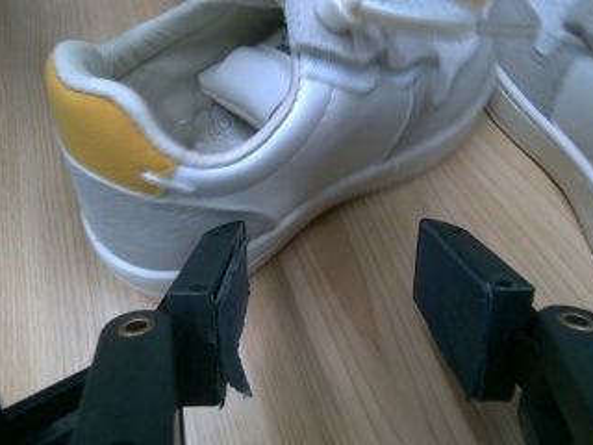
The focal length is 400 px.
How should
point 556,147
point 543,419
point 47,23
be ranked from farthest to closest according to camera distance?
point 47,23, point 556,147, point 543,419

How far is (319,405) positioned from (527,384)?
6.4 cm

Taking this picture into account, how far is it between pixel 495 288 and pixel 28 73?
0.704ft

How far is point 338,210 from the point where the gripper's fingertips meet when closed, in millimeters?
40

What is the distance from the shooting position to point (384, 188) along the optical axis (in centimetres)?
15.4

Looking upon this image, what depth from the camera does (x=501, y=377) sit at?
7.3cm

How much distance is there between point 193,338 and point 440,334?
2.11 inches

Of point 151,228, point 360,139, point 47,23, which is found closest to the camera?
point 151,228

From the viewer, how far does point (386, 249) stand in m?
0.142

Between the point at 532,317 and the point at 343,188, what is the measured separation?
0.078 meters

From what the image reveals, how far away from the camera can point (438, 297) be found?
88 mm

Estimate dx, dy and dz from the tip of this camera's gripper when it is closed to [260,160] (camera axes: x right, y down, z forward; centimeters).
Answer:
(-1.9, -2.2, -1.1)

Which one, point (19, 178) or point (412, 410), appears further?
point (19, 178)

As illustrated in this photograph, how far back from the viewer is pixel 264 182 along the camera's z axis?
0.095m

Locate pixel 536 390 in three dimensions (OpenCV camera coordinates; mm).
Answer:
(40, 28, 67)

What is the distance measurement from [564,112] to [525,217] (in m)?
0.039

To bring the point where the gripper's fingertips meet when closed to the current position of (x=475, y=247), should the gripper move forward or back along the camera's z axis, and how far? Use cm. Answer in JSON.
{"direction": "back", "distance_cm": 3.1}

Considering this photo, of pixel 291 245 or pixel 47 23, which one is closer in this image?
pixel 291 245

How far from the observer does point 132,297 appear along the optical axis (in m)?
0.134

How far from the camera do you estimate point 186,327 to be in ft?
0.222

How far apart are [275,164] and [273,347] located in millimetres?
58

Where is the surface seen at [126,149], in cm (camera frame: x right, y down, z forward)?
(-3.8, -1.6, 9.1)

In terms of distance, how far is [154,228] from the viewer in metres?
0.094

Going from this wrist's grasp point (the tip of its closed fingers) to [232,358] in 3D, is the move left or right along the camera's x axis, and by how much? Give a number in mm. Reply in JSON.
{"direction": "left", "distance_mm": 22}

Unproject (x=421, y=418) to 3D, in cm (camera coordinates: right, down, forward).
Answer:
(3.6, 5.7, 11.6)

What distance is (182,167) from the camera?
94 mm

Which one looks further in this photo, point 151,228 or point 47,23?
point 47,23
